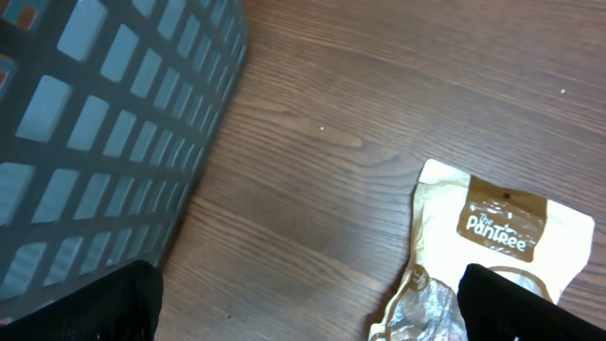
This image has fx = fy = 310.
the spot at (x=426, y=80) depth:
31.9 cm
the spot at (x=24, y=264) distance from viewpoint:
13.8 cm
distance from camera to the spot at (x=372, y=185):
31.1 cm
